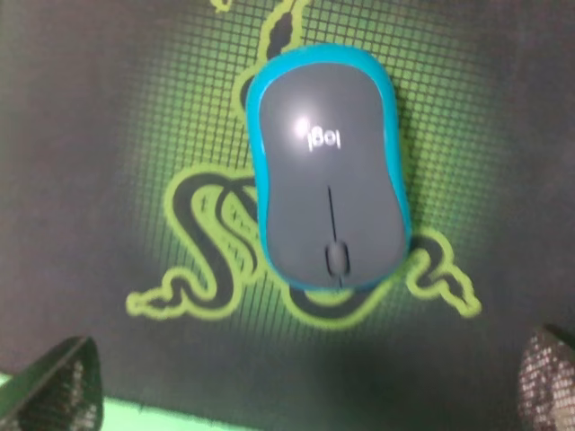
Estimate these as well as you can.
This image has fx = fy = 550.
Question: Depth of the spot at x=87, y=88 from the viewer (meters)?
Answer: 0.223 m

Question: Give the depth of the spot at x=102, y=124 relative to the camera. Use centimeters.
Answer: 22.6 cm

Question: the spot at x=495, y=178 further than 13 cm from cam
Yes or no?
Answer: yes

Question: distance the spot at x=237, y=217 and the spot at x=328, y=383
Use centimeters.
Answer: 8.7 cm

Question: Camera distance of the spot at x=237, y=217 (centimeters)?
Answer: 23.3 cm

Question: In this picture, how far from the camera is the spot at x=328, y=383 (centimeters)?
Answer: 24.9 cm

